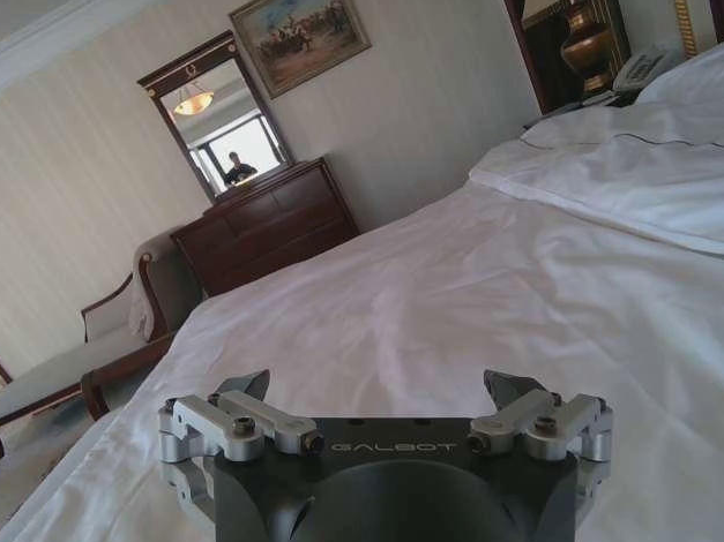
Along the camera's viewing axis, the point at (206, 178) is 3.34 m out.
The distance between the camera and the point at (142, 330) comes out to 3.01 m.
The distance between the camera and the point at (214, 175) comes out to 3.34 m.
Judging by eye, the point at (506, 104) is 3.29 m from the camera.
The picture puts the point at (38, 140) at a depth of 3.26 m.
